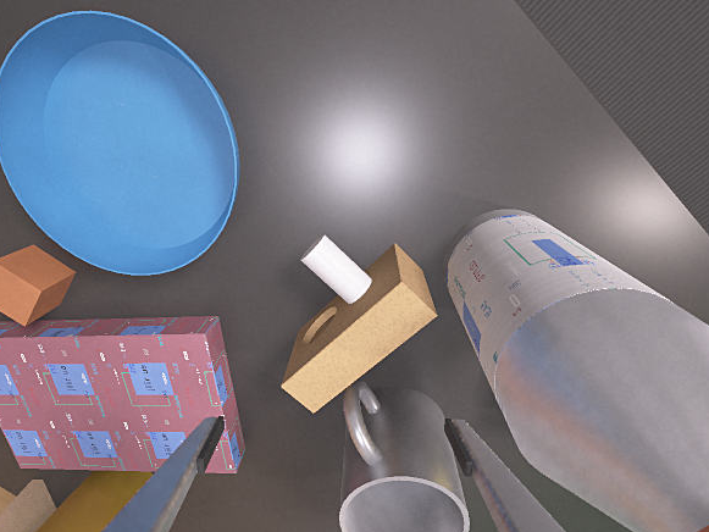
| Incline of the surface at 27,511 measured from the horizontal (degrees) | 90 |
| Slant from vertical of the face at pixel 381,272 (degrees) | 0 |
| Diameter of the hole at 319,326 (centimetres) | 3.1 |
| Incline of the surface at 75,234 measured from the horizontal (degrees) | 73 |
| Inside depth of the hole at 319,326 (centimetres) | 0.5 |
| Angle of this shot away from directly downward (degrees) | 21 |
